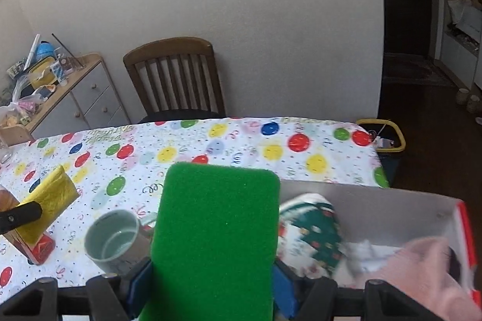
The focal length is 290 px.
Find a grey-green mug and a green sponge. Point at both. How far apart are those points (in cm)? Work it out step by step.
Grey-green mug: at (112, 242), depth ≈ 42.5 cm
Green sponge: at (215, 257), depth ≈ 13.2 cm
Difference across the image ≈ 16.3 cm
Depth difference = 42.5 - 13.2 = 29.3 cm
Straight-line distance = √(difference across the image² + depth difference²) = √(16.3² + 29.3²) = 33.5 cm
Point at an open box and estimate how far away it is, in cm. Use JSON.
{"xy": [448, 209], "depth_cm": 26.0}
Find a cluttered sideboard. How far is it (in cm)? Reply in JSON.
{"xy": [64, 87], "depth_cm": 105.0}
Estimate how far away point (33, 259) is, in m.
0.447
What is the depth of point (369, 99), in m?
1.166
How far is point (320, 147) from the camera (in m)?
0.501
